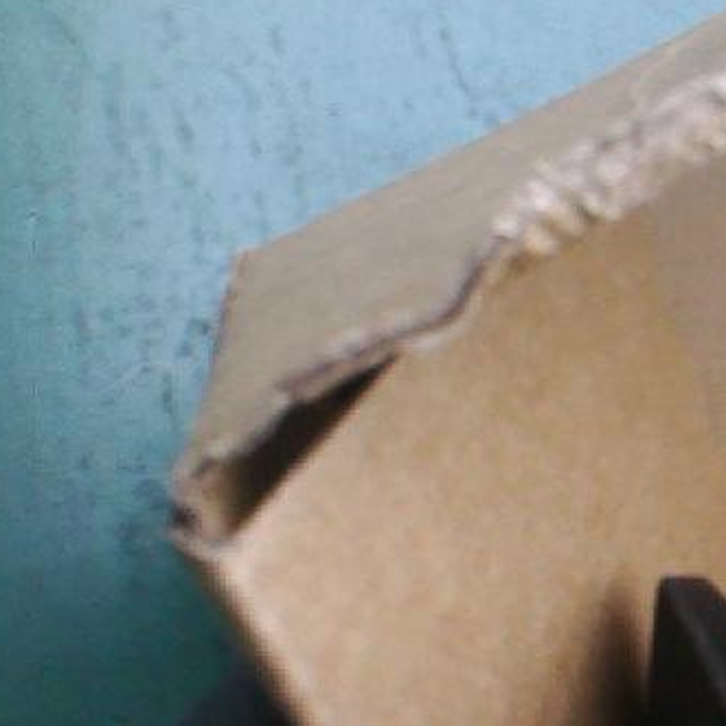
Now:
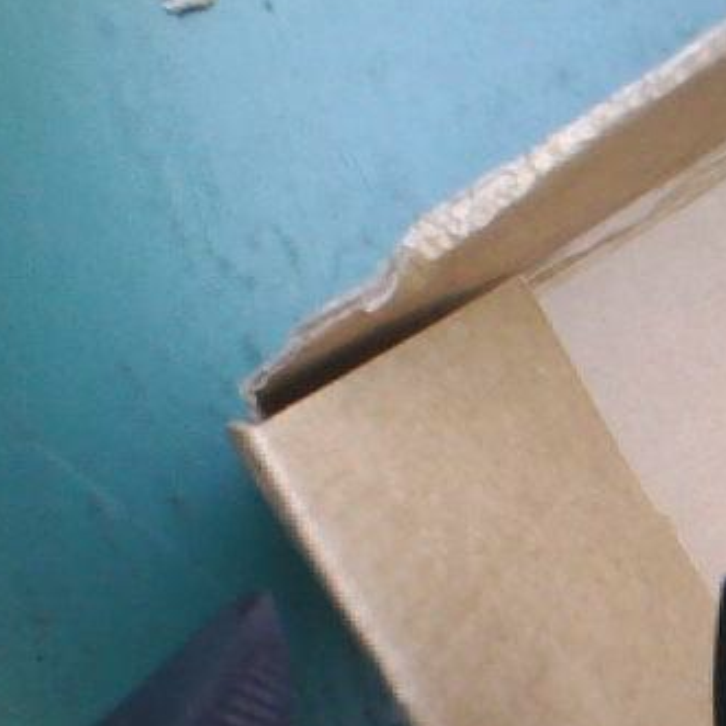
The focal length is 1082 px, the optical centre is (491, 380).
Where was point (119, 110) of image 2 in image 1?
out of view
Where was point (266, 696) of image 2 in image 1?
on the gripper
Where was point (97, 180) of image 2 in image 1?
out of view
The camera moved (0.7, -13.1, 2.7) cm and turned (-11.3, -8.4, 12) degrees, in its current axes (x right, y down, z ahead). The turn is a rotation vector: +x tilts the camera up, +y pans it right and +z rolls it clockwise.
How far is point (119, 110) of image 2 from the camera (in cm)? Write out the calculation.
In image 1: out of view, so can't triangulate
Depth by eye: about 23.9 cm
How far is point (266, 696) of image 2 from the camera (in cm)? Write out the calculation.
In image 1: it moves with the camera, so can't triangulate
Depth by eye: about 10.6 cm
